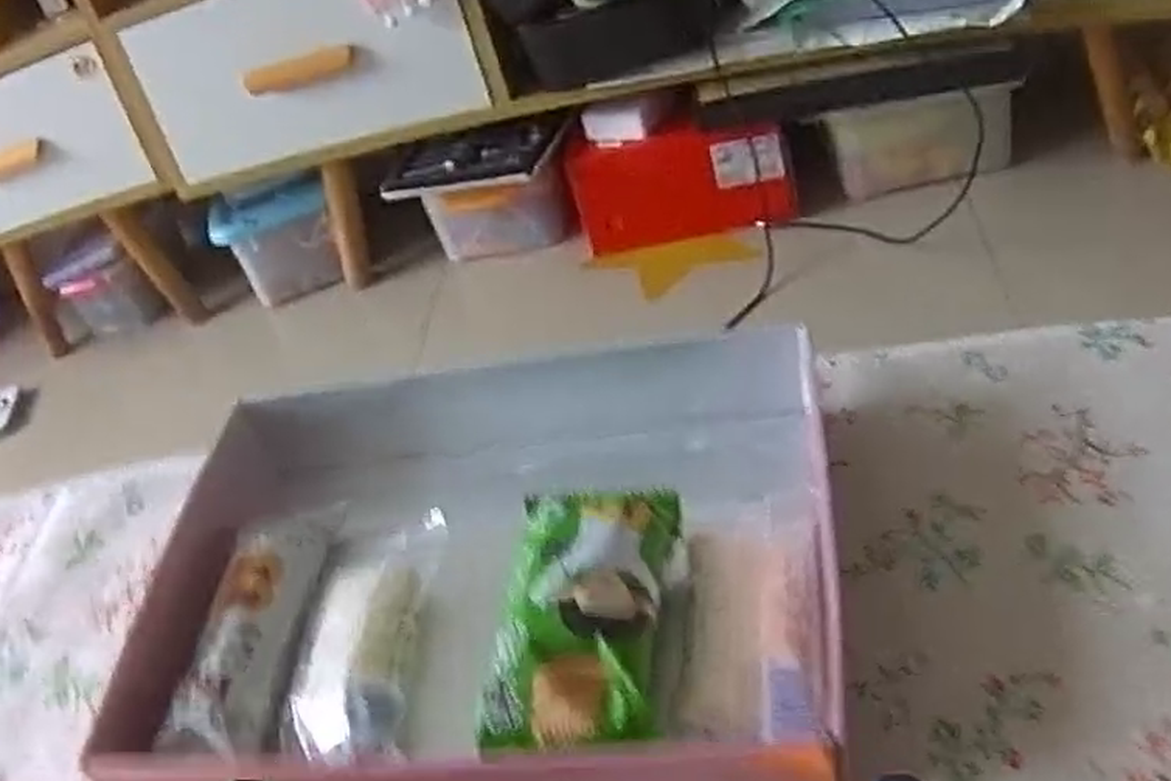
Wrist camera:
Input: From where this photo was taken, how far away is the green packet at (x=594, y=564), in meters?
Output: About 0.365 m from the camera.
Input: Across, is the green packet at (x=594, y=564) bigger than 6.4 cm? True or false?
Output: False
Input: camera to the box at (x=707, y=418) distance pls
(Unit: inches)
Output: I'd say 18.2 in.
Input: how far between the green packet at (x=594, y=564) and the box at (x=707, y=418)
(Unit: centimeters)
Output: I'd say 12.1 cm.
